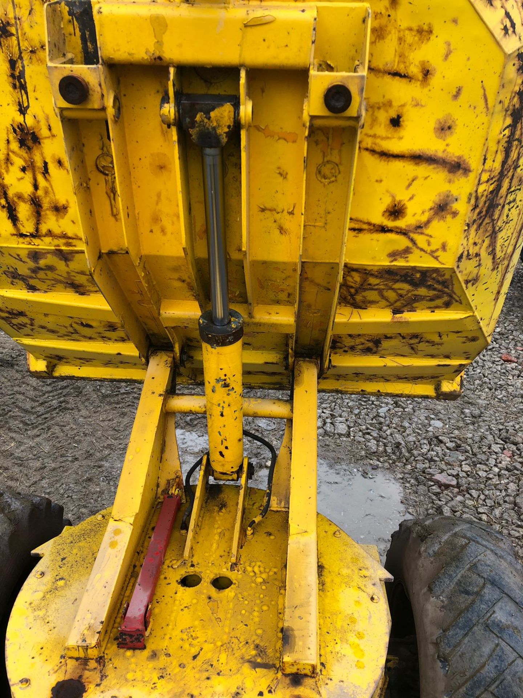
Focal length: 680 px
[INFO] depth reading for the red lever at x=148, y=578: 1.57 m
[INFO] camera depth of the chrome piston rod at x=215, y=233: 1.35 m
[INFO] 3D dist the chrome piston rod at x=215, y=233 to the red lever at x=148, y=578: 0.81 m
